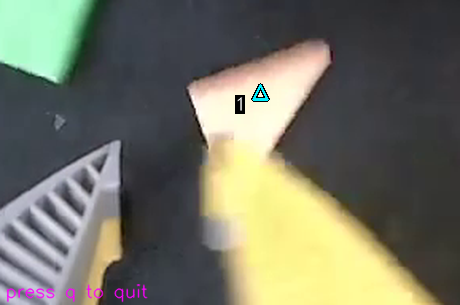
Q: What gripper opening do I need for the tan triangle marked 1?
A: 0.020 metres
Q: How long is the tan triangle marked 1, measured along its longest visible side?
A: 0.029 metres
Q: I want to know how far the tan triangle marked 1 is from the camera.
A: 0.176 metres
